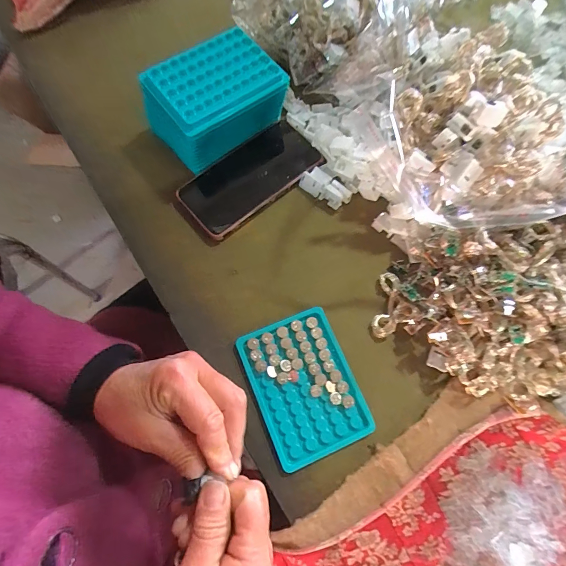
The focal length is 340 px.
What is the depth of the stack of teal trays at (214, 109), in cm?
39.3
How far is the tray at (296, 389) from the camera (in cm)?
33.5
